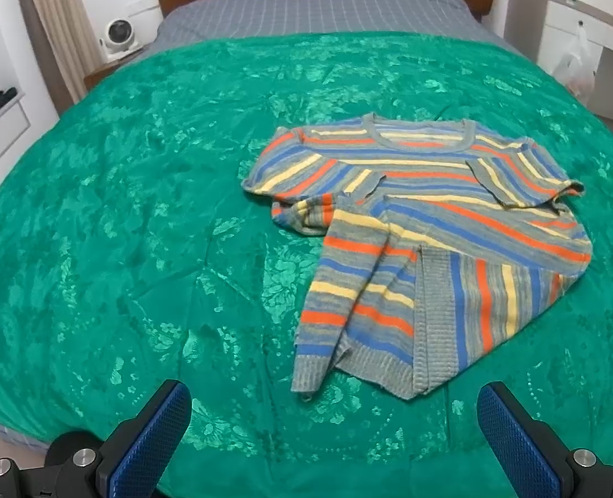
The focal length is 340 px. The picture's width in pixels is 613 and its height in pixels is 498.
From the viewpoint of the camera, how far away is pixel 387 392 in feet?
0.84

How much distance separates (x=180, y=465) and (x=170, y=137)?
0.52m

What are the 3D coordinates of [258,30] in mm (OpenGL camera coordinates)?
(-207, 884, -1176)

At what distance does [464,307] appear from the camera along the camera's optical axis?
27.9cm

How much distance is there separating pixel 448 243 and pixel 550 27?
5.757 feet

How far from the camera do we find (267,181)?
0.41 meters

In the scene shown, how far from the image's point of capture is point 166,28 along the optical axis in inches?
55.57

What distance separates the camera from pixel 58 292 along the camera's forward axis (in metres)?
0.35

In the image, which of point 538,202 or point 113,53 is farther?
point 113,53

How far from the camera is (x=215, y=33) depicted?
1.21 meters

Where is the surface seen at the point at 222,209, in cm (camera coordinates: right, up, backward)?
(-10.2, 4.9, -40.7)

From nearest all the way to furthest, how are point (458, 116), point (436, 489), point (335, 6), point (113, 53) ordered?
1. point (436, 489)
2. point (458, 116)
3. point (335, 6)
4. point (113, 53)

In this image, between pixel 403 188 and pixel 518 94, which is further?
pixel 518 94

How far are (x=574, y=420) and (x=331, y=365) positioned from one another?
0.24 meters

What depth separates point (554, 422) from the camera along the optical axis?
21.5cm

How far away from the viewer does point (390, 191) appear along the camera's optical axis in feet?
1.31

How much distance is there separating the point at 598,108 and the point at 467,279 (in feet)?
9.12

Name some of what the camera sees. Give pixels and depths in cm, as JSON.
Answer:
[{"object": "striped sweater", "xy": [420, 244], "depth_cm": 32.9}]
